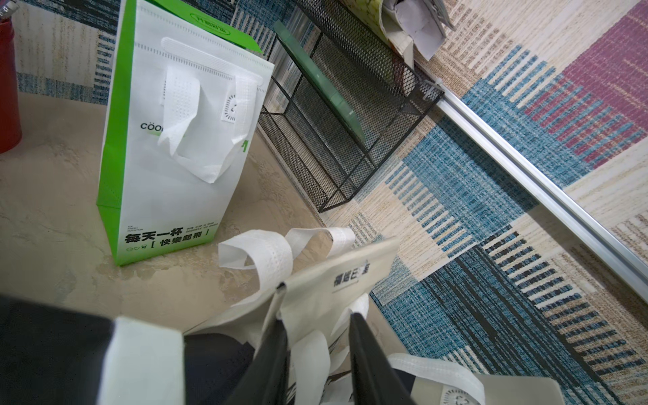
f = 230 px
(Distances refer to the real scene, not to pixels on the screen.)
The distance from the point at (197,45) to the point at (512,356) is 26 in.
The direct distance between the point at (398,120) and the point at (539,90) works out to 9 in.
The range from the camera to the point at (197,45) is 8 in.
